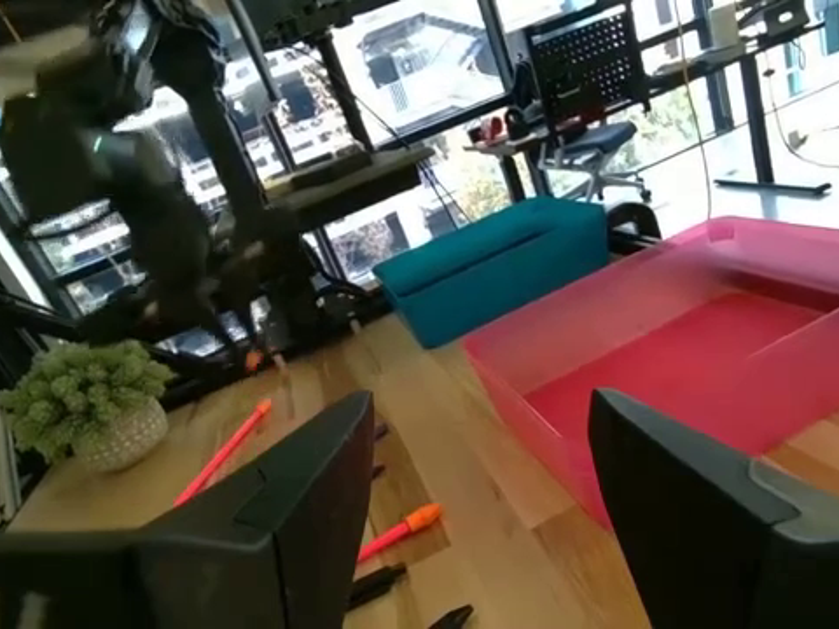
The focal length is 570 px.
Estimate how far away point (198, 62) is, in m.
0.625
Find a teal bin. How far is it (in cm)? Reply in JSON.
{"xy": [504, 261], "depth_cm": 61.6}
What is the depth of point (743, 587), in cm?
6.3
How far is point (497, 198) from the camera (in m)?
3.233
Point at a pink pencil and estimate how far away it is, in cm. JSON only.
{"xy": [259, 413], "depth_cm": 60.4}
